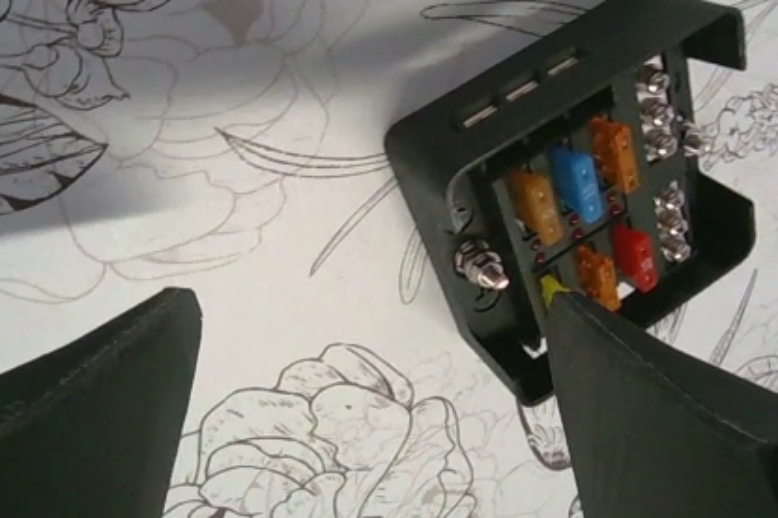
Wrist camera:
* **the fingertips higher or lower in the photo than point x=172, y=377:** higher
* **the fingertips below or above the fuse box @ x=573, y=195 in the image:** below
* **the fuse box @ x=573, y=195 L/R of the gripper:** right
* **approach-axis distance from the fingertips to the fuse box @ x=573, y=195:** 0.037 m
